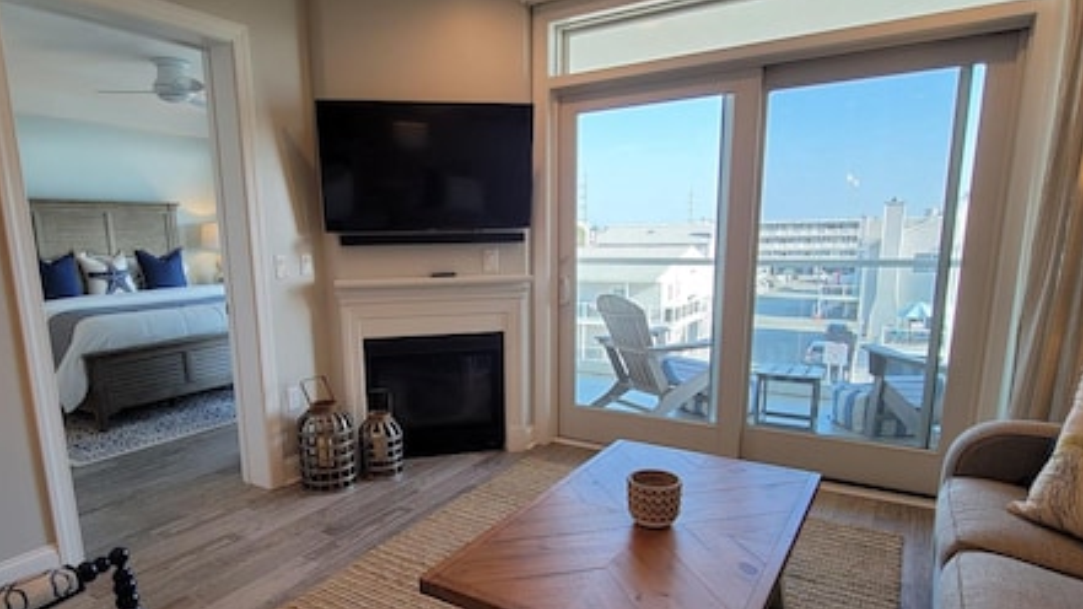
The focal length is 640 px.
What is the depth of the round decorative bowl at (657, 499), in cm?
176.2
